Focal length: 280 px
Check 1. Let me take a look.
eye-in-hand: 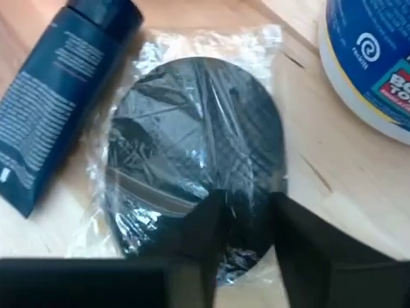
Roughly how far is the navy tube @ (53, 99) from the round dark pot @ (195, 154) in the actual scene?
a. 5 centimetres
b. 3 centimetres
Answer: a.
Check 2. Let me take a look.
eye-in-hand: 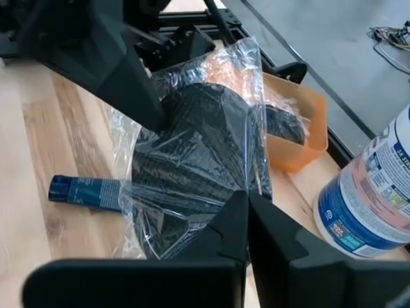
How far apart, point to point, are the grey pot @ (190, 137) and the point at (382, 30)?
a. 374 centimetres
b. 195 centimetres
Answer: a.
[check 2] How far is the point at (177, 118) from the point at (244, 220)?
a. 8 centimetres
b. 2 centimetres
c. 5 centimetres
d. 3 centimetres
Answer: a.
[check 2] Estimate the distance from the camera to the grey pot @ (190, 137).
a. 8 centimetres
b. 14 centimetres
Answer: b.
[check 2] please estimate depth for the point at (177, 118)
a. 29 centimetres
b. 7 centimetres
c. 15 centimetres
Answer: c.
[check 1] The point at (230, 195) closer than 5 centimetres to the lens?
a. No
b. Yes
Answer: a.
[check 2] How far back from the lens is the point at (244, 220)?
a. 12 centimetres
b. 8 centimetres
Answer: b.
